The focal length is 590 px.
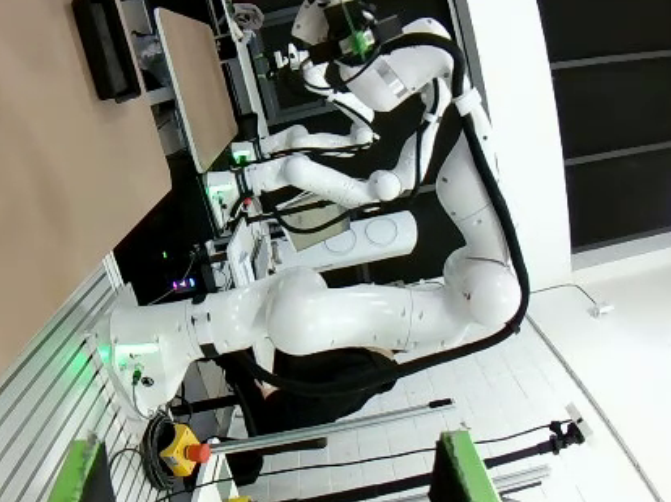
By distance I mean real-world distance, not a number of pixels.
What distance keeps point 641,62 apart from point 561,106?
98.3 cm

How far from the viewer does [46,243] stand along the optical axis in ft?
1.84

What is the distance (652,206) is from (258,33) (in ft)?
13.62

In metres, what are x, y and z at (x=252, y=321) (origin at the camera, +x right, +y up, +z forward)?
(-0.144, -0.122, 1.006)

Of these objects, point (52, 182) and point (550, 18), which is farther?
point (550, 18)

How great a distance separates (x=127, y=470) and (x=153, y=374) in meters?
0.18

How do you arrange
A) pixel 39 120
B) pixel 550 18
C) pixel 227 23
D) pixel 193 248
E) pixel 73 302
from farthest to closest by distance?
pixel 550 18
pixel 227 23
pixel 193 248
pixel 73 302
pixel 39 120

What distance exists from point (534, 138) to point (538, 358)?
1.91 metres

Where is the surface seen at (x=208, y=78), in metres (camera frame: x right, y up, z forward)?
(-0.535, 0.749, 2.418)

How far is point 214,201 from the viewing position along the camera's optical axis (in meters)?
2.05

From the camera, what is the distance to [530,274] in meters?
5.34

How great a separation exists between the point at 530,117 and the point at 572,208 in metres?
1.08

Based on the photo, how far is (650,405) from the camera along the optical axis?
135.70 inches

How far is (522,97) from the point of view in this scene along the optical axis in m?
4.78

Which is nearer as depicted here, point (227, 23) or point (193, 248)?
point (193, 248)

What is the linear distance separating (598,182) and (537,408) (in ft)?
8.48

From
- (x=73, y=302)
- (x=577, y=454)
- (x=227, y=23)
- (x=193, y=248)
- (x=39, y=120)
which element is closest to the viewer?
(x=39, y=120)

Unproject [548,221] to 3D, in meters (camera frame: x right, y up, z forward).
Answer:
(1.965, 0.289, 5.181)

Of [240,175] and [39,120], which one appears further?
[240,175]

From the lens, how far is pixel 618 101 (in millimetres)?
5022

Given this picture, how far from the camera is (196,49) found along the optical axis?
90.86 inches

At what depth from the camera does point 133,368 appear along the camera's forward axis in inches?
37.92

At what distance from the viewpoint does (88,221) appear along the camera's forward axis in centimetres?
68.4
